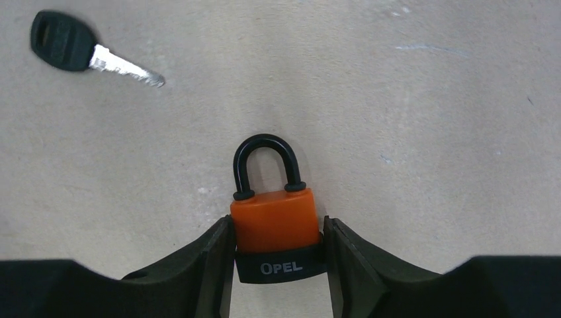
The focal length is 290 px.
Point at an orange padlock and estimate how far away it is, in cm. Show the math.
Pixel: (279, 253)
Edges: (264, 134), (283, 281)
Apparent size = sqrt((283 - 264)^2 + (281 - 134)^2) = 148 px
Real size ≈ 7.1 cm
Distance from the camera = focal length * real size / apparent size = 290 * 7.1 / 148 = 13.9 cm
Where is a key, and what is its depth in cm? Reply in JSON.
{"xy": [65, 44], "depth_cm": 13.7}
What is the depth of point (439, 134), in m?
0.15
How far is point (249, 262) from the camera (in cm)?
13.4
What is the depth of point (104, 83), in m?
0.15
